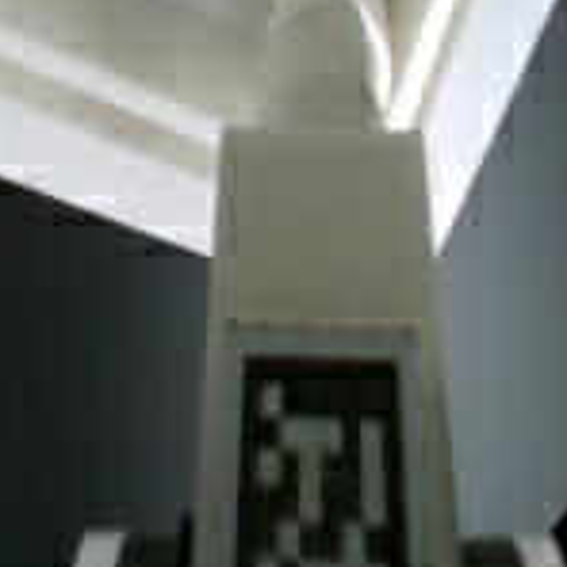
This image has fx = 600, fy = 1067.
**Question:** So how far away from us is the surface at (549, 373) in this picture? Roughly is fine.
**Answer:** I'd estimate 28 cm.

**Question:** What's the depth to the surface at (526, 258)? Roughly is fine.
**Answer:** Looks like 24 cm.

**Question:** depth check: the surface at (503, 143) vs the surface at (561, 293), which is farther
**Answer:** It would be the surface at (561, 293).

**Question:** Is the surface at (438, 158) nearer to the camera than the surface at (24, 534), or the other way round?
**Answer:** The surface at (438, 158) sits closer.

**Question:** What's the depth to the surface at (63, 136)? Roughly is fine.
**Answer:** I'd estimate 18 cm.

